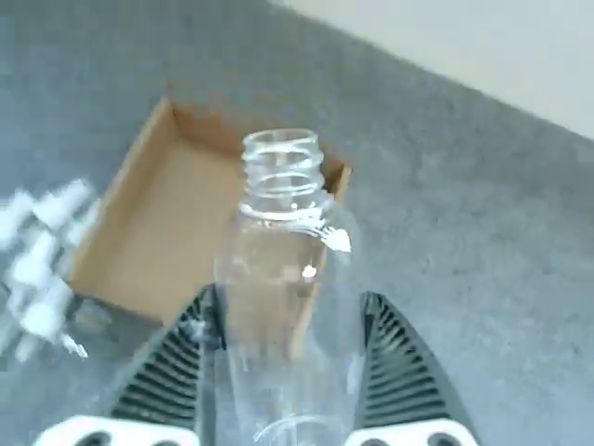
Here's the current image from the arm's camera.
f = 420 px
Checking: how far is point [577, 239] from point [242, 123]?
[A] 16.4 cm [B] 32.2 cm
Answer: [B] 32.2 cm
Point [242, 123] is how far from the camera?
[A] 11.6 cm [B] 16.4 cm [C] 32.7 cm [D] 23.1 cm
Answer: [C] 32.7 cm
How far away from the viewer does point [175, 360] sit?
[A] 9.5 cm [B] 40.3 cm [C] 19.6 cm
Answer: [A] 9.5 cm
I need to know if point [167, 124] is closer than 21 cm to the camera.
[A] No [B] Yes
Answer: [A] No
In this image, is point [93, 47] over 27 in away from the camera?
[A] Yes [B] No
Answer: [B] No
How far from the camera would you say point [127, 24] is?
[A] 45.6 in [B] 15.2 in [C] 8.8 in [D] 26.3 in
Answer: [B] 15.2 in
